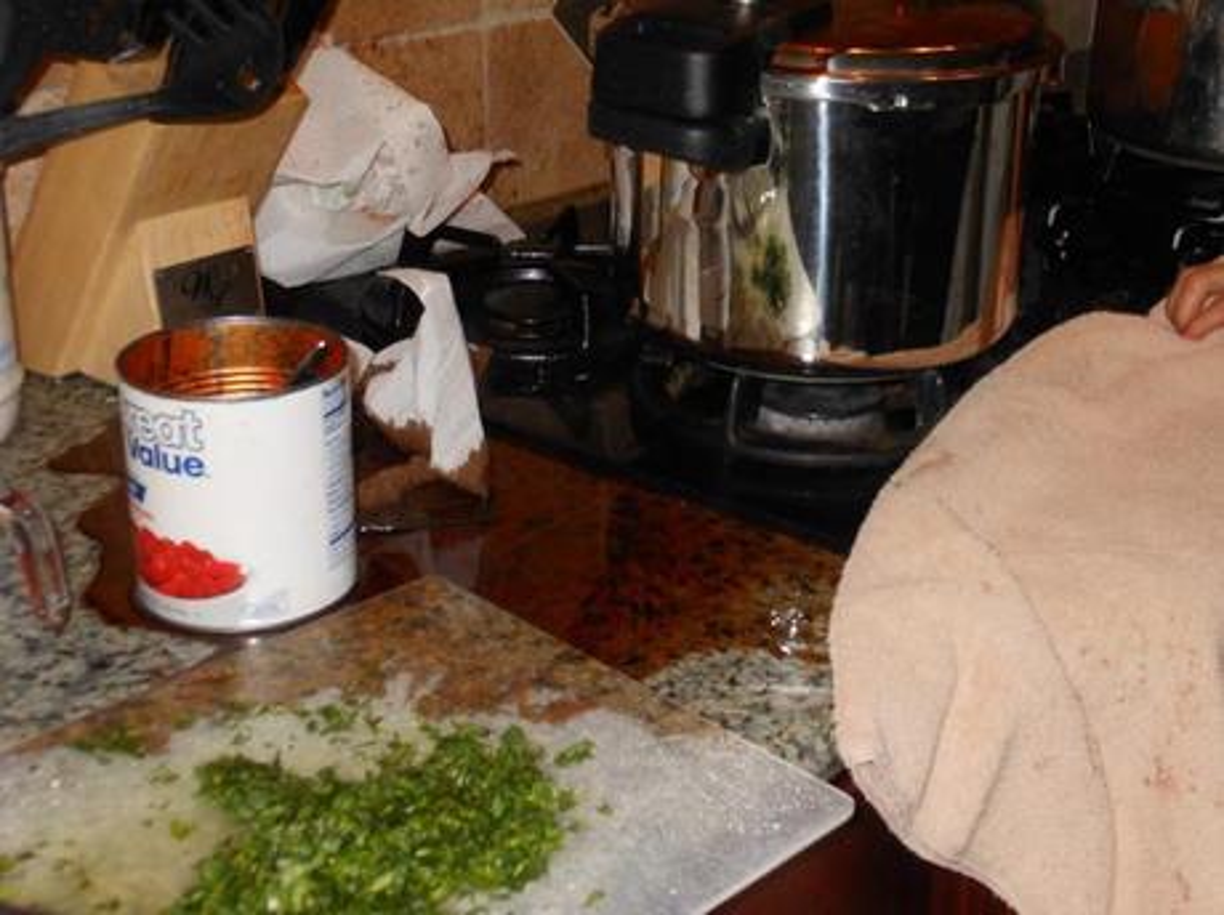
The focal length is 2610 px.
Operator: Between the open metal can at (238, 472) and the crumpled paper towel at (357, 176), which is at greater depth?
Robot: That would be the crumpled paper towel.
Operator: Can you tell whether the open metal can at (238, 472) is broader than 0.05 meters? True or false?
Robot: true
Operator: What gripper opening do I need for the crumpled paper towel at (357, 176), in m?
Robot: 0.12 meters wide.
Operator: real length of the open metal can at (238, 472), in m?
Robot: Around 0.13 meters long.
